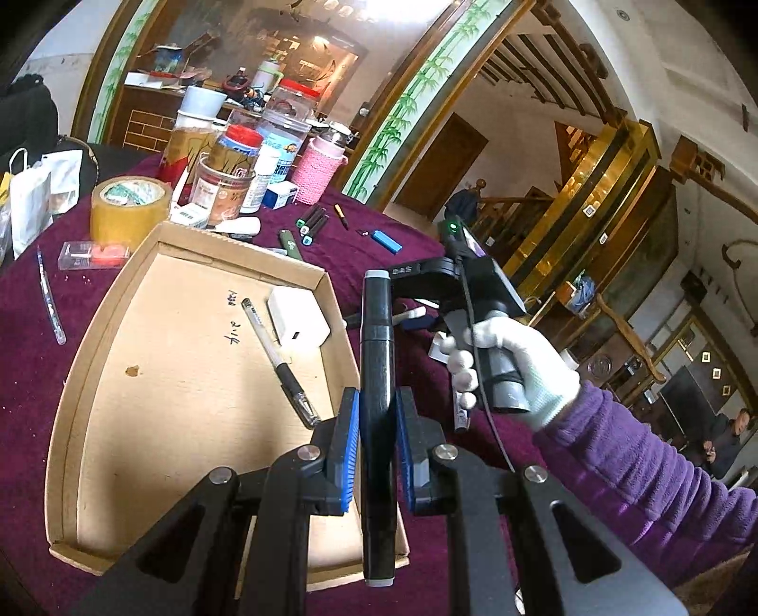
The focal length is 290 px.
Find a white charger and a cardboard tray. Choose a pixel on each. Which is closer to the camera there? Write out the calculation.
White charger: pixel (298, 319), depth ~ 26.0 cm
Cardboard tray: pixel (164, 398), depth ~ 15.5 cm
Comparison: 15.5 < 26.0
Closer: cardboard tray
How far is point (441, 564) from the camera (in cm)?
16.4
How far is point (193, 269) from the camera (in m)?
0.26
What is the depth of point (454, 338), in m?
0.26
